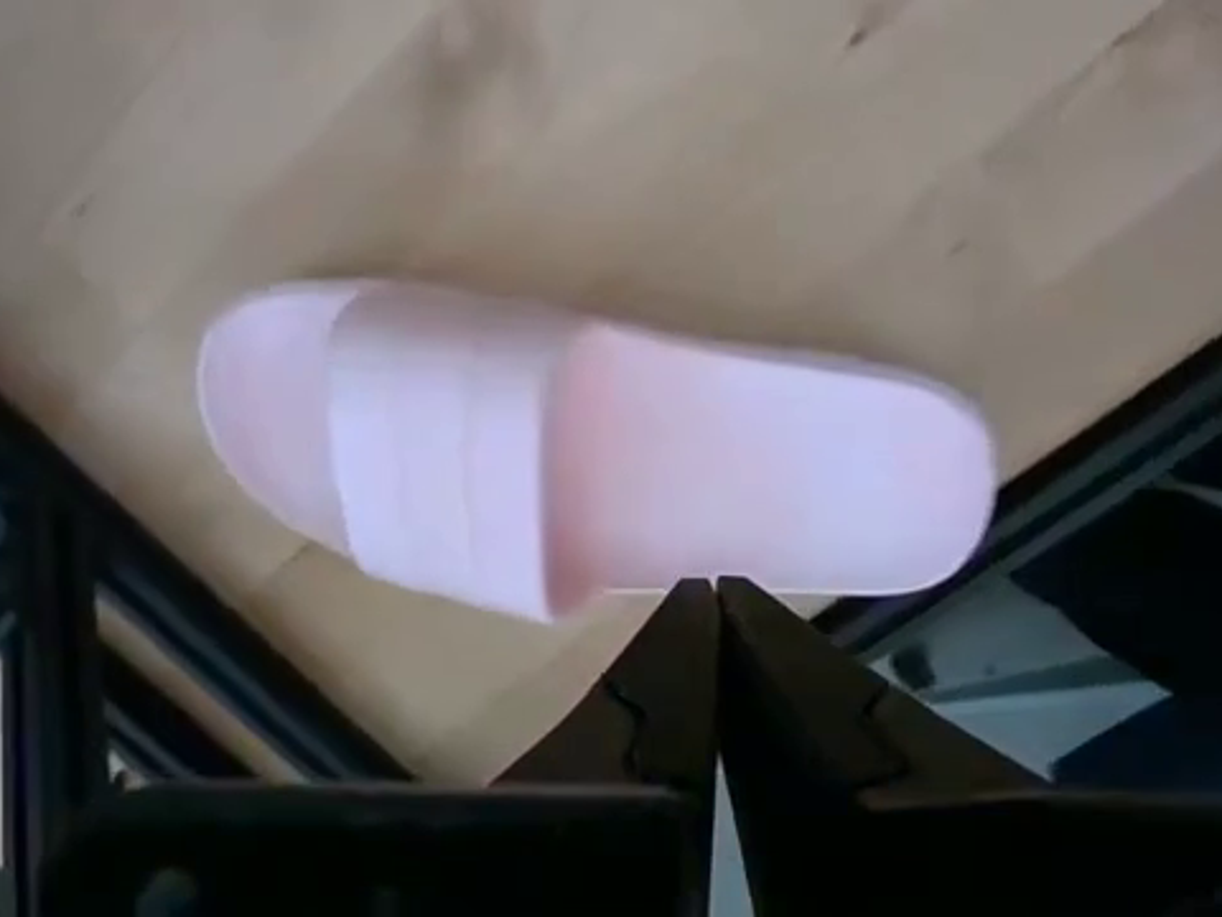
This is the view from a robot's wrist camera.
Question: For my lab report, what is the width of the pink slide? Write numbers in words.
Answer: Nine centimetres.

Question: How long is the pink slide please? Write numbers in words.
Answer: Twenty-five centimetres.

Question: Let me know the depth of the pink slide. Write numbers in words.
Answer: Twenty-three centimetres.

